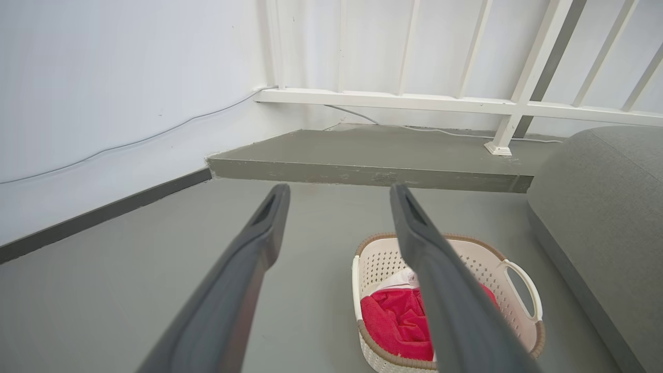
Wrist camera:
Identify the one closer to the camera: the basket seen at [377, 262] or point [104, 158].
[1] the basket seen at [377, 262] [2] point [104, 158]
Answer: 1
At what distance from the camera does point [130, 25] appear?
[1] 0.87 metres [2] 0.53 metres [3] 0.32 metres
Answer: 2
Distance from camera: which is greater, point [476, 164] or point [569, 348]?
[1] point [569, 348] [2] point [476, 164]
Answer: 2
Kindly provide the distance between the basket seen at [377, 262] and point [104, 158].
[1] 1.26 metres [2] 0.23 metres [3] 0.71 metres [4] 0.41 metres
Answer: 3
